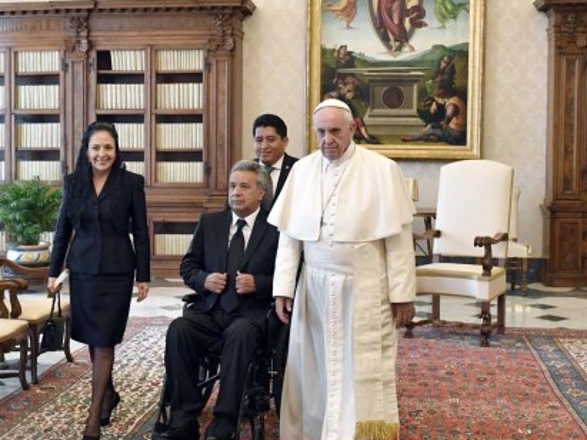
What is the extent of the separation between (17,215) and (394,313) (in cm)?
536

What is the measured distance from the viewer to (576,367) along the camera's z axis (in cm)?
507

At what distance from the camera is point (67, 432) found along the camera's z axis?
3.90 meters

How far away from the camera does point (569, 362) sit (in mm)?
5217

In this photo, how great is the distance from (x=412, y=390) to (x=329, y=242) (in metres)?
1.68

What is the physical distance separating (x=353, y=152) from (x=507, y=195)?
339 cm

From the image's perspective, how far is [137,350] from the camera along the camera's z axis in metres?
5.56

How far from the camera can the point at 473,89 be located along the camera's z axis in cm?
875

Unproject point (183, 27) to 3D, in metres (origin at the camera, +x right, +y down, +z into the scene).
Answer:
(-1.21, -2.12, 8.81)

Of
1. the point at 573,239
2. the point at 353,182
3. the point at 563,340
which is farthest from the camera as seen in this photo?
the point at 573,239

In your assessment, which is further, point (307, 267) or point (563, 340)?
point (563, 340)

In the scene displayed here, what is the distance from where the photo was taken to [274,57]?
9163mm

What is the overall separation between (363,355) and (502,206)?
139 inches

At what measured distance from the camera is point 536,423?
3.97 m

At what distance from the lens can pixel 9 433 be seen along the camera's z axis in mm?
3896

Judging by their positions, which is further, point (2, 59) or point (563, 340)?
point (2, 59)

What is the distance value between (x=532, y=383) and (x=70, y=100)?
6.31 meters

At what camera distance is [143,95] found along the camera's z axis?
354 inches

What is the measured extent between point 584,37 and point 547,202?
1.81 m

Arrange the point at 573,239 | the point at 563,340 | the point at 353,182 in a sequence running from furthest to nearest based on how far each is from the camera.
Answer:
the point at 573,239, the point at 563,340, the point at 353,182

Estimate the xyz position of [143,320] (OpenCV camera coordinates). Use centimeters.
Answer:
(-122, 82, 659)

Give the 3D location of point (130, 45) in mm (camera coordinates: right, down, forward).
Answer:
(-1809, -1951, 8935)
